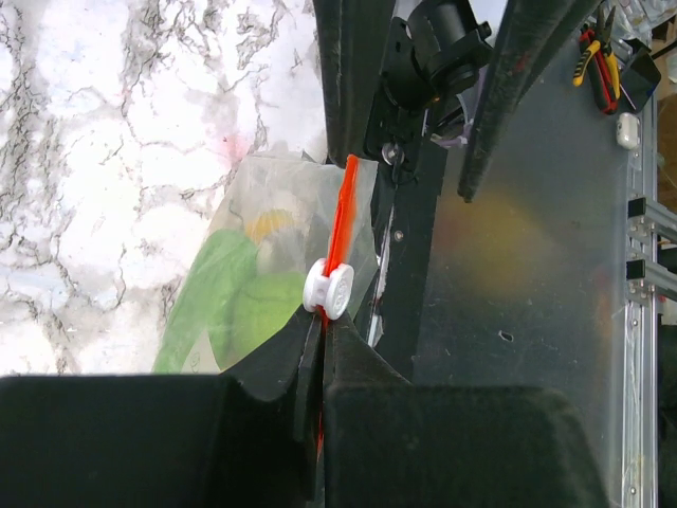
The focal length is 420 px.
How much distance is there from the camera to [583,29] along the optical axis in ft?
2.328

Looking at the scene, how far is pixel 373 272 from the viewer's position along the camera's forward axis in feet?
1.507

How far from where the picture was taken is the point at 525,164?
0.597 meters

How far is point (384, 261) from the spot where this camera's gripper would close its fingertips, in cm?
32.1

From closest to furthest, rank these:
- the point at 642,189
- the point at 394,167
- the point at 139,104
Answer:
the point at 139,104
the point at 394,167
the point at 642,189

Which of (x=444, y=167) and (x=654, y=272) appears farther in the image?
(x=654, y=272)

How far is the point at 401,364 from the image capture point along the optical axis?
0.453 m

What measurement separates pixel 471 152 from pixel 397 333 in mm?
369

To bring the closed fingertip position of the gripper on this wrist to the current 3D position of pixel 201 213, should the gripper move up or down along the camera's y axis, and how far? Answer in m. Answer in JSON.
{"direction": "up", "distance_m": 0.062}

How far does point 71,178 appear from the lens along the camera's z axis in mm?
344

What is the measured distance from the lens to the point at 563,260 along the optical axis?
1.972 ft

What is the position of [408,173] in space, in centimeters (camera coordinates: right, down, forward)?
(8.1, -10.3, 49.6)

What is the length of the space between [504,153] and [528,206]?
8.2 centimetres

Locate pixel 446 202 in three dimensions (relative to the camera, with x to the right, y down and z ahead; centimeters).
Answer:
(13.2, -7.1, 51.9)

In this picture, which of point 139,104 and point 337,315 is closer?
point 337,315

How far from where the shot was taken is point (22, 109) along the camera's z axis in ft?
1.105

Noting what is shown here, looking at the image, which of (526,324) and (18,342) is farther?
(526,324)

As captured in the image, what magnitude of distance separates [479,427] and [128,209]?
38.7 centimetres

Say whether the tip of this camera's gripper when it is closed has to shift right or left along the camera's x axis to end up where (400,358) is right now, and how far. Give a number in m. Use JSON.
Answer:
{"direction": "right", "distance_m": 0.071}

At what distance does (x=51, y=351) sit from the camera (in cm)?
31.9

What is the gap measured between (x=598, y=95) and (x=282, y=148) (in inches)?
23.05

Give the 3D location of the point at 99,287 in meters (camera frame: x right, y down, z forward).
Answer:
(-0.200, 0.023, 0.341)

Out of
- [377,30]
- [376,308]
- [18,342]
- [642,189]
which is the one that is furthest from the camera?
[642,189]

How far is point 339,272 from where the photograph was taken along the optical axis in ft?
0.380

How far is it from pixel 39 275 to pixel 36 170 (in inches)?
3.39

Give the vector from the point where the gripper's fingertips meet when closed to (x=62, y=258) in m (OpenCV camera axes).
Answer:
(-0.219, -0.019, 0.183)

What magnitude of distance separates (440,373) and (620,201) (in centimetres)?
47.3
